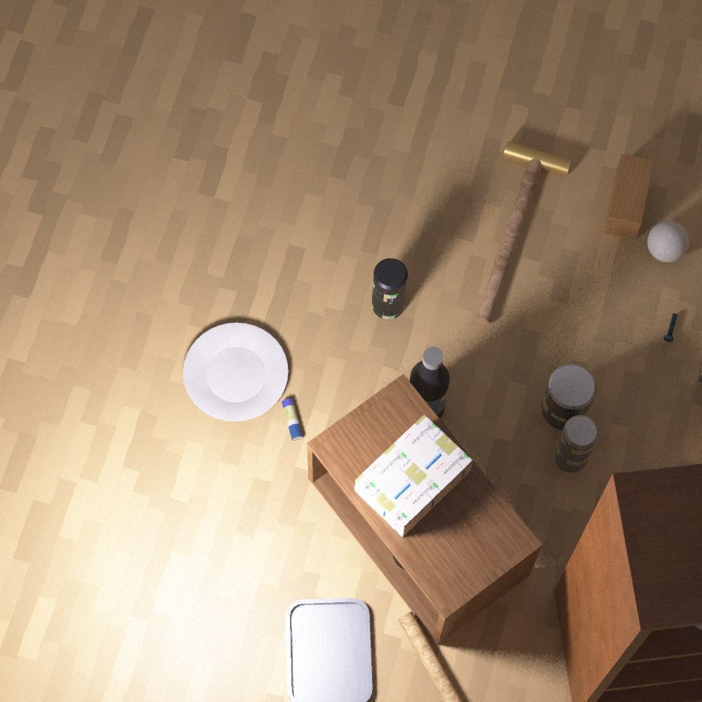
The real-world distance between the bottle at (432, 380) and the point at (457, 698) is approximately 1.5 ft.
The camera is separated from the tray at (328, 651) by 9.1 ft.
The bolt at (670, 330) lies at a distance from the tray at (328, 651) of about 2.5 ft.
